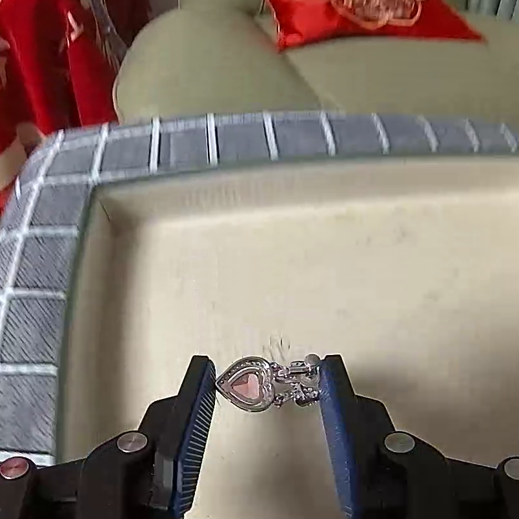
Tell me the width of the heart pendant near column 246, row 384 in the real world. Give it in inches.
Approx. 0.7 in.
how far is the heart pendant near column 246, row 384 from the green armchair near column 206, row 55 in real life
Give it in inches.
Approx. 19.1 in.
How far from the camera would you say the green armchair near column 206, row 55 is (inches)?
Approx. 19.0 in.
